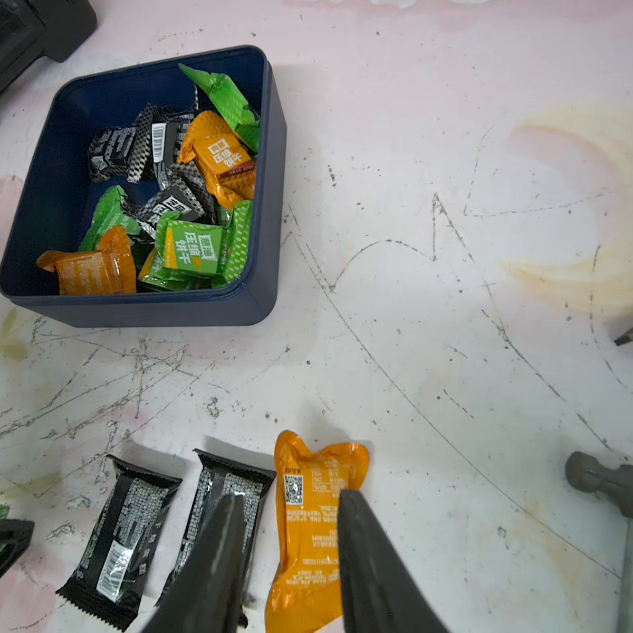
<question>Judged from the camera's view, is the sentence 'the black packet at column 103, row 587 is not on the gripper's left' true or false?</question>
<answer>false</answer>
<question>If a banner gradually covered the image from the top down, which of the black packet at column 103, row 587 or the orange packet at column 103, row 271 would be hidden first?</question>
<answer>the orange packet</answer>
